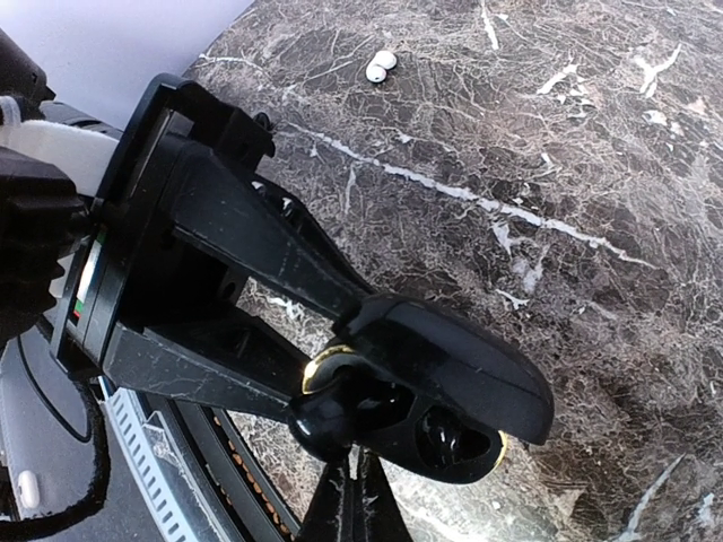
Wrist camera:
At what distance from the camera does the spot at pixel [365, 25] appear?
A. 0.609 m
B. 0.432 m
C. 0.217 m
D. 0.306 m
D.
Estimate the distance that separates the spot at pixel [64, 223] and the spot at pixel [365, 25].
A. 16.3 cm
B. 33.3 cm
B.
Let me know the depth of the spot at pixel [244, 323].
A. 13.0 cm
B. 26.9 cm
A.
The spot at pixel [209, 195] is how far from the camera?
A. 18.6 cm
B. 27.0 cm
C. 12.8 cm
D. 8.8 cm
D.
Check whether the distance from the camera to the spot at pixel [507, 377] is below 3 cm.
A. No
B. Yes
A.
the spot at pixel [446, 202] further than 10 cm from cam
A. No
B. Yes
B.
